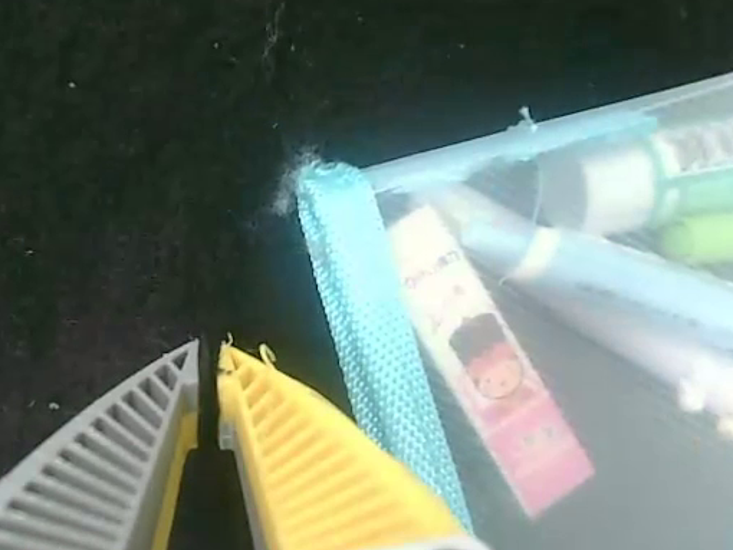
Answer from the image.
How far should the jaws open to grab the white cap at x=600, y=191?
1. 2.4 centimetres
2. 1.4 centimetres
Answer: 1.
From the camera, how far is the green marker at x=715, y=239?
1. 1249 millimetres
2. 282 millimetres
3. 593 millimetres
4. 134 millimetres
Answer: 4.
